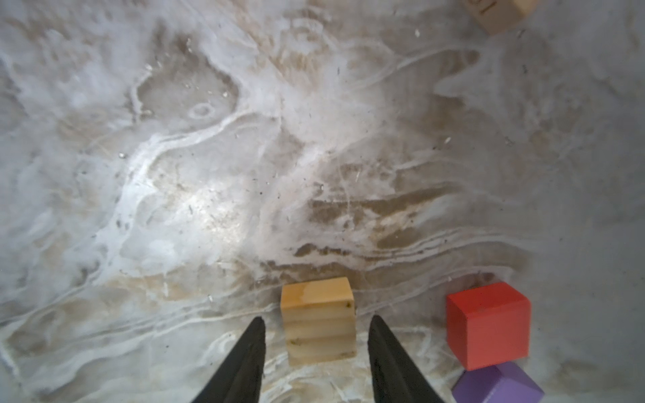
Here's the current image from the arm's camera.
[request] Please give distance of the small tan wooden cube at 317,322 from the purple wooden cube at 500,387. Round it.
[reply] 4 inches
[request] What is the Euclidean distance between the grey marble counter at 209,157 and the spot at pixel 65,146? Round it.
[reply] 2 inches
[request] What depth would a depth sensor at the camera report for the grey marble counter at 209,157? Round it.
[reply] 4 inches
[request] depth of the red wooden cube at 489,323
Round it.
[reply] 4 inches
